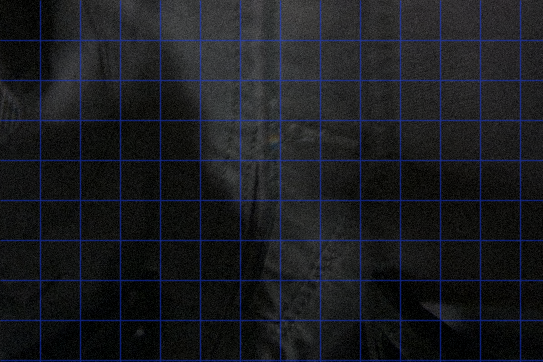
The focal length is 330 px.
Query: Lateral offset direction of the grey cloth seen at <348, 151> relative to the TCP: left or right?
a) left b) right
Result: b
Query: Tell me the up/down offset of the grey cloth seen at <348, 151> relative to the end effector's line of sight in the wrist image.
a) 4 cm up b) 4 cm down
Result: a
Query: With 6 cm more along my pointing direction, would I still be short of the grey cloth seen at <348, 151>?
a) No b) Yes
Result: a
